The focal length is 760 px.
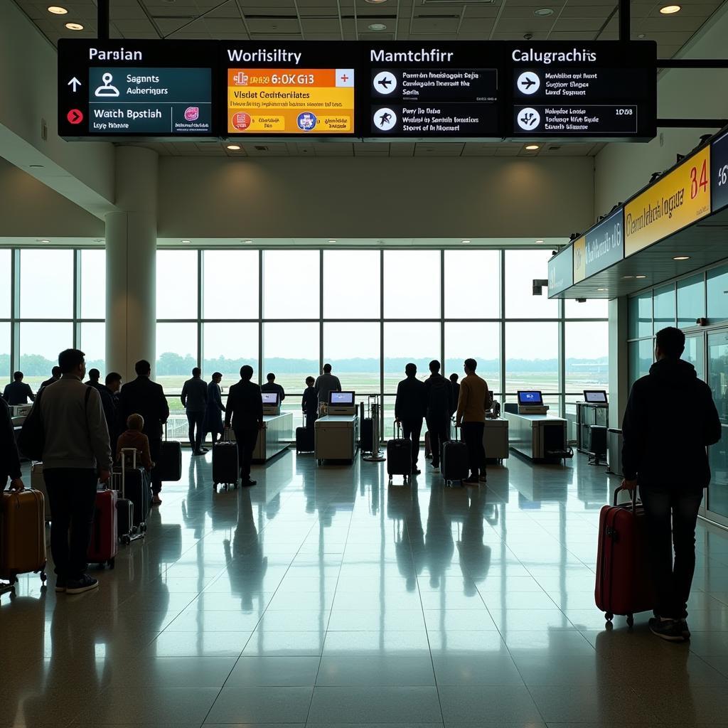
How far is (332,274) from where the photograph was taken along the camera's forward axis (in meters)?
17.9

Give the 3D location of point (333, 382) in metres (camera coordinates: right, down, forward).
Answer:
(-0.64, 0.37, 15.66)

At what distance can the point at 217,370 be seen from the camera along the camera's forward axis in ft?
59.2

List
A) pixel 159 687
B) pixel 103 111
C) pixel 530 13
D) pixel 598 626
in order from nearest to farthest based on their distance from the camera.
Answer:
pixel 159 687 < pixel 598 626 < pixel 103 111 < pixel 530 13

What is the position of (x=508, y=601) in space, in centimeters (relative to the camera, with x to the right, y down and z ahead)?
(97, 159, 509)

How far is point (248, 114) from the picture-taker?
596cm

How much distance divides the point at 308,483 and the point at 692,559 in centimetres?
717

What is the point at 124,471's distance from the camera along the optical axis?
22.8 ft

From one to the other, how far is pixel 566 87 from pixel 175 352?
1356cm

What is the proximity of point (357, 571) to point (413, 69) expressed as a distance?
3.92 m

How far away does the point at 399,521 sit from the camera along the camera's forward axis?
26.3 ft

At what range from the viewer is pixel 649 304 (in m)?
11.1

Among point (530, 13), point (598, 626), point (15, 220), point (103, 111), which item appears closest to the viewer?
point (598, 626)

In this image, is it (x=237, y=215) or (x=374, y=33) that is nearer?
(x=374, y=33)

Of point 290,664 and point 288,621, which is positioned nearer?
point 290,664

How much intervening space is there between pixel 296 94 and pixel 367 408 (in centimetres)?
1280

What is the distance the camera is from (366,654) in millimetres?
4098

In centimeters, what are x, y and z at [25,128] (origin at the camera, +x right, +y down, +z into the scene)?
(-410, -285, 920)

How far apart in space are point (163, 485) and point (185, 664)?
7.29 m

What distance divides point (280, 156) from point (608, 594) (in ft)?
40.8

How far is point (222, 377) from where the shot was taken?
664 inches

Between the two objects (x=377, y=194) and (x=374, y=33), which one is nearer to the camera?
(x=374, y=33)

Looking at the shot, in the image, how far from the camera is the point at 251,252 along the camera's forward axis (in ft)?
58.5
